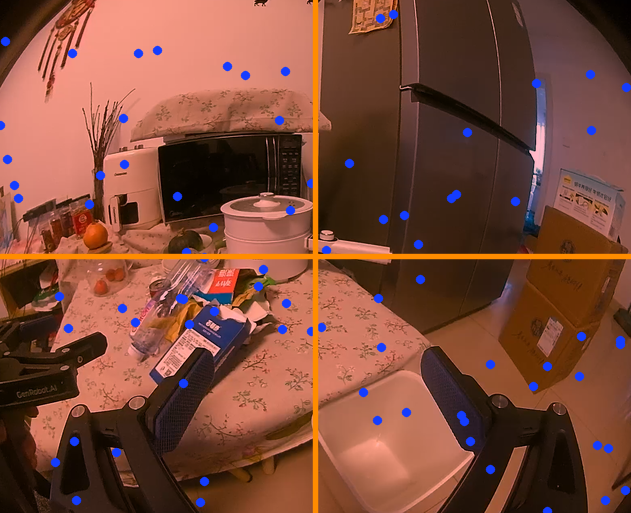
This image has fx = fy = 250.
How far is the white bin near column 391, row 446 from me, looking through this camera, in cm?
45.0 centimetres
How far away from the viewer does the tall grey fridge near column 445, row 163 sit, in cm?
57.2 centimetres
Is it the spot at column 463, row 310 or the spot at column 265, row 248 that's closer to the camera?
the spot at column 265, row 248
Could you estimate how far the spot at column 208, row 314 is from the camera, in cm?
37.2 centimetres
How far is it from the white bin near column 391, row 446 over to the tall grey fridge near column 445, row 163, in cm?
74.1 centimetres
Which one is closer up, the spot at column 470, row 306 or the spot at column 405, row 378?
the spot at column 405, row 378
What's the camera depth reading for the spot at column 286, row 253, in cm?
58.0 centimetres
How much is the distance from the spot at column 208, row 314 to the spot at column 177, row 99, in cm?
60.8 centimetres
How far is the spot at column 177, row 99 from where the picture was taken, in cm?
52.4 centimetres
